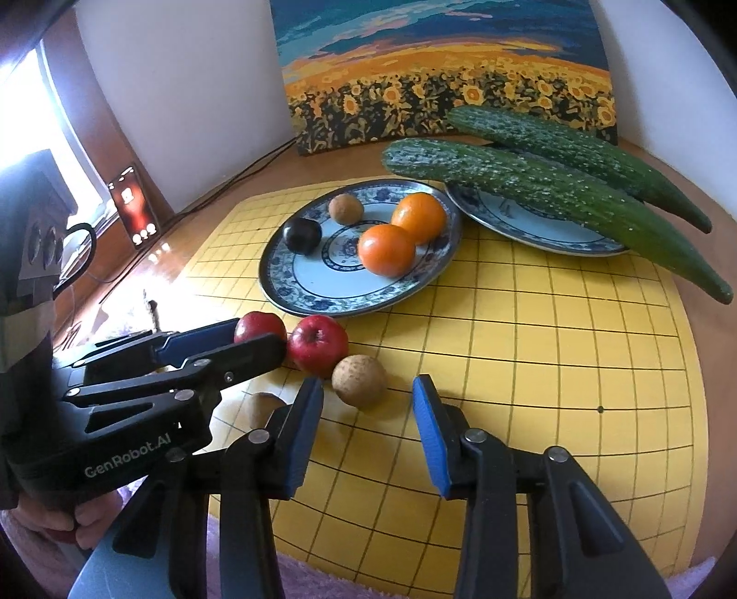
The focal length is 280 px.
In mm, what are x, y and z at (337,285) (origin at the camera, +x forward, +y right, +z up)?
(179, -20, 15)

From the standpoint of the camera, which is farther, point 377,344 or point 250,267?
point 250,267

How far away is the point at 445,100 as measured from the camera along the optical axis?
290 mm

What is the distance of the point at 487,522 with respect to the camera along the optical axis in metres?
0.045

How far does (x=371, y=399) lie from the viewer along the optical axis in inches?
4.79

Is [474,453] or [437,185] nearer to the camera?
[474,453]

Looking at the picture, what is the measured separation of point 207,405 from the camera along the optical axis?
0.277 feet

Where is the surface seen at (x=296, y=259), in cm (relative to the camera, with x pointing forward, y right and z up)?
(20.8, -5.5, 3.8)

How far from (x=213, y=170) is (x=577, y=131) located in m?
0.567

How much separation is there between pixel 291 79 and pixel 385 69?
0.151 meters

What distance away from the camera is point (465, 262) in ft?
0.555

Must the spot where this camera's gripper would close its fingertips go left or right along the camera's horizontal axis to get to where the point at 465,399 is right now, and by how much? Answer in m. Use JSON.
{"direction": "right", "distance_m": 0.042}

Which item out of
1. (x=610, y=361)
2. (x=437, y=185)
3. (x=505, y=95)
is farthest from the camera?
(x=505, y=95)

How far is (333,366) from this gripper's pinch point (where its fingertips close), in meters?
0.021

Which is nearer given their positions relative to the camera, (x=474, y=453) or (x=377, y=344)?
(x=474, y=453)

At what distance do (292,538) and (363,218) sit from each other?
0.722ft

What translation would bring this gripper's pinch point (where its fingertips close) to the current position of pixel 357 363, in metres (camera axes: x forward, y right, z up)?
(-0.007, -0.006, 0.013)

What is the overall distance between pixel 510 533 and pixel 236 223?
0.353 meters

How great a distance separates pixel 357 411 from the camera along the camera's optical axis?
0.426 feet

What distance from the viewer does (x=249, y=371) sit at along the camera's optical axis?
11.9cm

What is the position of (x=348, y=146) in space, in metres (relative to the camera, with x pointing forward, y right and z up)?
(0.369, -0.030, 0.240)

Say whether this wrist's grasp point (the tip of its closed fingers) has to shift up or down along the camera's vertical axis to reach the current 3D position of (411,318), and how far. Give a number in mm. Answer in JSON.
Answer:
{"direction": "up", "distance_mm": 32}

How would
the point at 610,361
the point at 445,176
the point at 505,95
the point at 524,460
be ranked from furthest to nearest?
1. the point at 505,95
2. the point at 445,176
3. the point at 610,361
4. the point at 524,460

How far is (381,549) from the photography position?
0.086m

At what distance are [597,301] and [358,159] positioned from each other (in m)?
0.310

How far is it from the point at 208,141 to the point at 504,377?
1.875ft

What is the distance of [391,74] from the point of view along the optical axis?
287 millimetres
